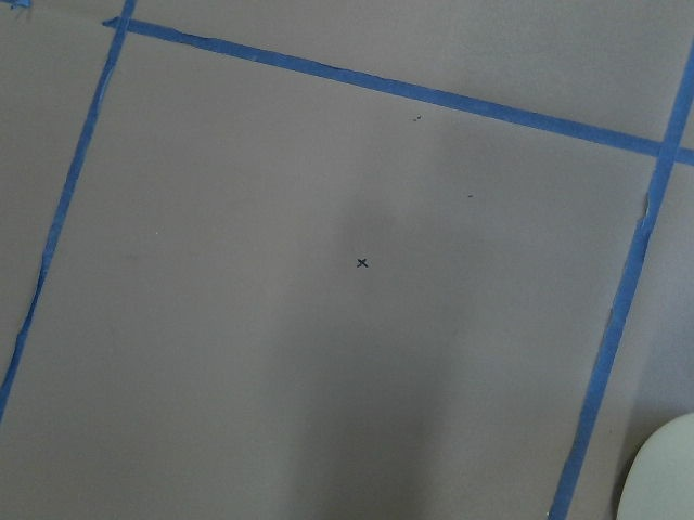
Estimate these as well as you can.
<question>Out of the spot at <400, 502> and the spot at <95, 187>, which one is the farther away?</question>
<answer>spot at <95, 187></answer>
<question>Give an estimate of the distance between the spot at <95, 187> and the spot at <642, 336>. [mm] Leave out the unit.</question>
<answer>397</answer>
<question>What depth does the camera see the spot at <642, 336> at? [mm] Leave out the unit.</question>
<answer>314</answer>
